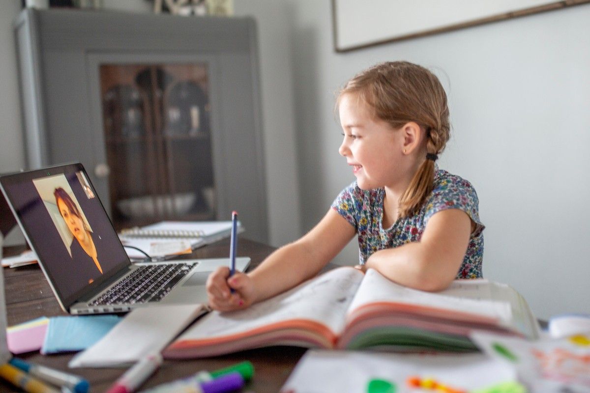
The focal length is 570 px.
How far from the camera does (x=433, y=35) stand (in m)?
2.11

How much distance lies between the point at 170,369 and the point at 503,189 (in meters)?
1.54

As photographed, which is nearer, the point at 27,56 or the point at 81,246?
the point at 81,246

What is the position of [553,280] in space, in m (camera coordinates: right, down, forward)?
(0.82, 0.27, 1.81)

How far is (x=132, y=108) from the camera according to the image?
2420mm

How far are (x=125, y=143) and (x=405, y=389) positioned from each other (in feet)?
6.79

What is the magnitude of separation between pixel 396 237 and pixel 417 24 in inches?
48.9

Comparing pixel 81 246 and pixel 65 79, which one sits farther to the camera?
pixel 65 79

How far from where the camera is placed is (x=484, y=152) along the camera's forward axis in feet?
6.49

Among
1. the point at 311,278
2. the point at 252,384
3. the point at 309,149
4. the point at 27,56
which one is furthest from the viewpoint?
the point at 309,149

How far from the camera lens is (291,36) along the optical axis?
9.77ft

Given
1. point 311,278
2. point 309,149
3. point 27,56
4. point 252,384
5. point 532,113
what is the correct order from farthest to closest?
1. point 309,149
2. point 27,56
3. point 532,113
4. point 311,278
5. point 252,384

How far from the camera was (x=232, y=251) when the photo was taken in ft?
2.75

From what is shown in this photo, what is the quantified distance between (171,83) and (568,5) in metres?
1.55

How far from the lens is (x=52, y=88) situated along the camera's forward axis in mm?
2201

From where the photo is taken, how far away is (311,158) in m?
2.93

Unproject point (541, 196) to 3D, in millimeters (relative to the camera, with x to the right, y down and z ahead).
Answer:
(779, 1, 1812)

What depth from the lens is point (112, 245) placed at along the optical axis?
1158mm

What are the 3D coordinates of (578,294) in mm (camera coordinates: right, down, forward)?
(862, 299, 1741)

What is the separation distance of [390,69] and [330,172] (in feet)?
5.38

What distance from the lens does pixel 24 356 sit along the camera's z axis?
0.74 m

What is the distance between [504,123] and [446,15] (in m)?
0.45
